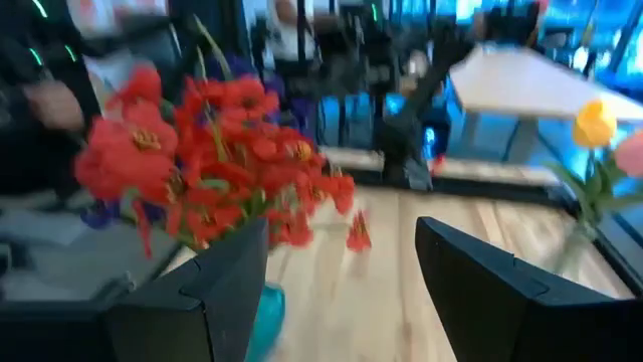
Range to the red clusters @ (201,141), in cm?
19.5
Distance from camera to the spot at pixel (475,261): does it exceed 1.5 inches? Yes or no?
Yes.
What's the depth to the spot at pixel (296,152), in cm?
21.1
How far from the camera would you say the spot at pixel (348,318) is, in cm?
45.6
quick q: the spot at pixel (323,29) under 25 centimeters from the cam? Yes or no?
No.
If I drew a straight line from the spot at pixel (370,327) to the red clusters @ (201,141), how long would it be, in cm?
36.3
